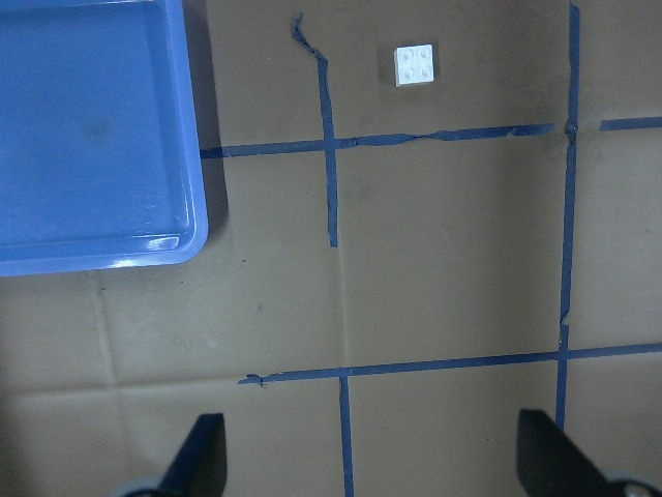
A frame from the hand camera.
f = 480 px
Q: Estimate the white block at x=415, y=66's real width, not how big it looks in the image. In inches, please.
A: To grasp the white block at x=415, y=66, the gripper must open about 1.3 in.
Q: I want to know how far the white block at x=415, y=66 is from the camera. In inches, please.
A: The white block at x=415, y=66 sits 17.0 in from the camera.
